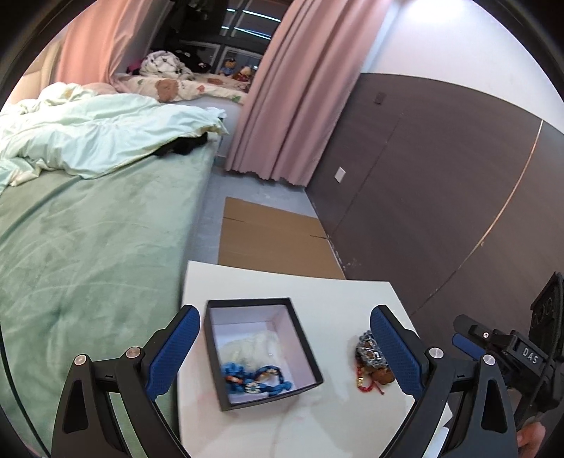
How far is the black open jewelry box seen at (294, 321) located from the white table seen at (317, 285)?
Answer: ~149 millimeters
Which is closest to the camera between the point at (179, 80) and the white table seen at (317, 285)?
Answer: The white table seen at (317, 285)
how far is the dark wall seen at (440, 194) from the point at (305, 267) in real life
Answer: ~747 millimeters
Give me the depth of the black open jewelry box seen at (294, 321).
Answer: ~251 millimeters
does the camera sit more than 300 millimeters from the dark wall seen at (440, 194)
Answer: Yes
